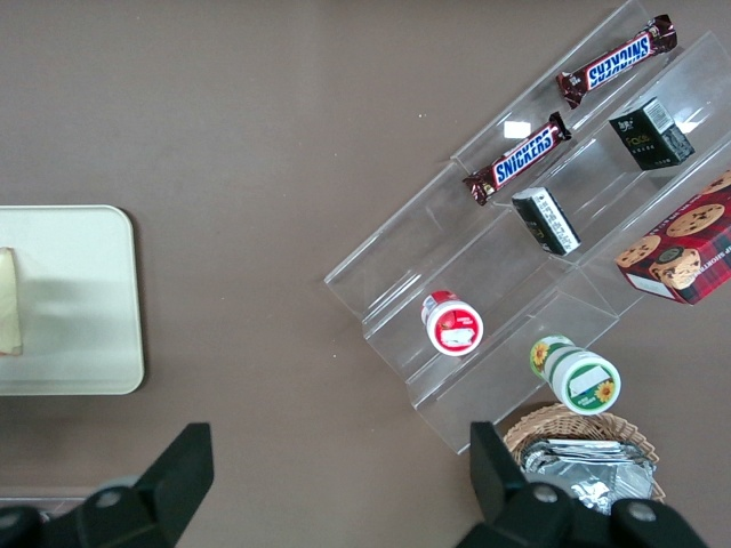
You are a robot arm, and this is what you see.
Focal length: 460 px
Question: What's the camera's distance to the spot at (640,247)? Measure in cm.
Answer: Somewhere near 42.8 cm.

Question: Is it the spot at (423,468) or the spot at (637,270) that's farther from the camera?
Answer: The spot at (423,468) sits farther back.

Question: The spot at (336,120) — depth? Measure in cm.
Answer: I'd estimate 58.6 cm.

Question: How far from the spot at (640,247) is the spot at (637,270)? Measure in cm.
Answer: About 3.2 cm, straight-line.

Question: distance from the spot at (336,120) to the spot at (423,468)? Measure in cm.
Answer: 50.1 cm

Question: the depth at the spot at (243,186)? Measure in cm.
Answer: Looks like 60.0 cm.

Question: I need the actual distance from the spot at (109,391) to the spot at (243,186), not the on-screen one. Measure in cm.
Answer: Close to 34.8 cm.

Question: How far from the camera would you say the spot at (398,402) is? Measure in cm.
Answer: 64.1 cm or so.

